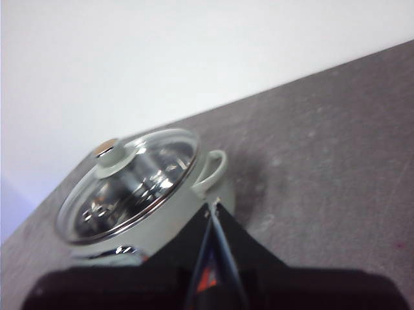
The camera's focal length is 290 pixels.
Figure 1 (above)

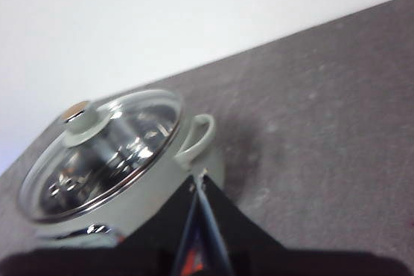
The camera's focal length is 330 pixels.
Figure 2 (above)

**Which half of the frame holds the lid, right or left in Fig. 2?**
left

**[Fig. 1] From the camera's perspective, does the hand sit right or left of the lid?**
right

